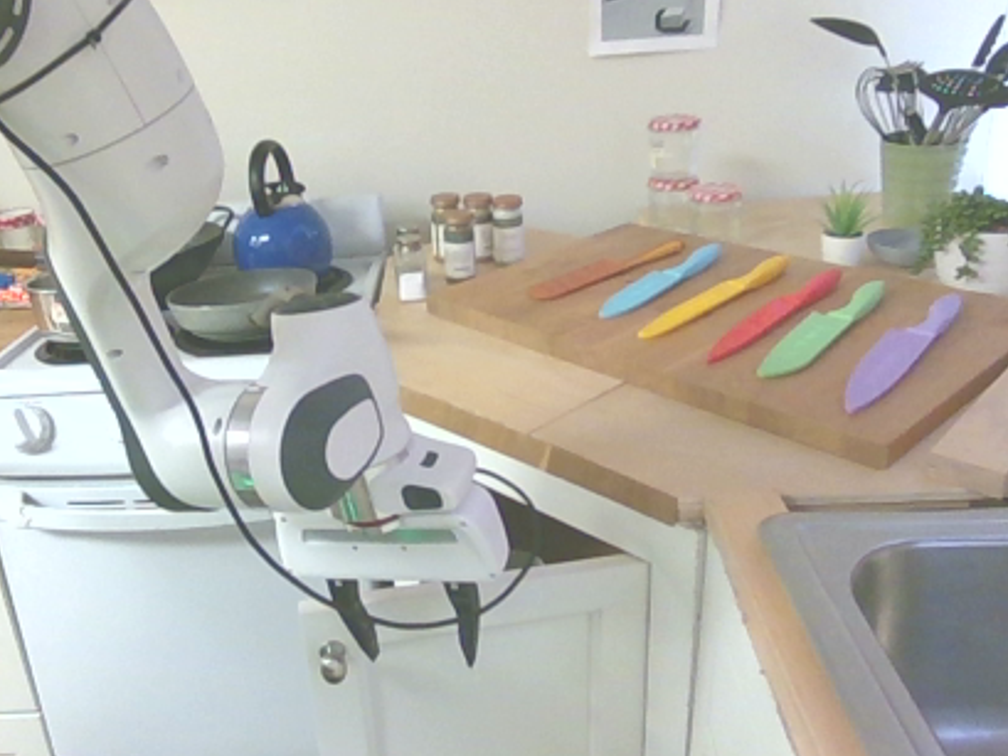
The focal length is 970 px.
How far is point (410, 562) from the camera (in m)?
0.805
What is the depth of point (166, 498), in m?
0.722
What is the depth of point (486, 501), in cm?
77.7
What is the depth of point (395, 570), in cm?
81.3
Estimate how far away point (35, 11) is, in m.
0.483
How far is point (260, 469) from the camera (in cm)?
65.4
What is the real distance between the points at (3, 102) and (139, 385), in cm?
23.6
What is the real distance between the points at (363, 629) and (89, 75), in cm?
54.9
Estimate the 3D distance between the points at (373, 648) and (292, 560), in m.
0.114
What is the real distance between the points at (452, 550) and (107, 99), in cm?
44.6
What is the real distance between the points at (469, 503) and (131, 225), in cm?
35.4
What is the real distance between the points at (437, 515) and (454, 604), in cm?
10.3
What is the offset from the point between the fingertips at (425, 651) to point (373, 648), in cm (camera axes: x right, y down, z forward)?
-4.7, -0.1, 0.3
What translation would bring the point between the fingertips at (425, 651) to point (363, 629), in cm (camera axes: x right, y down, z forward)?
-5.5, -2.1, -0.4
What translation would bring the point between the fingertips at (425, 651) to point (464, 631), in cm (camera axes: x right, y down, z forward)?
3.2, -3.0, -4.2
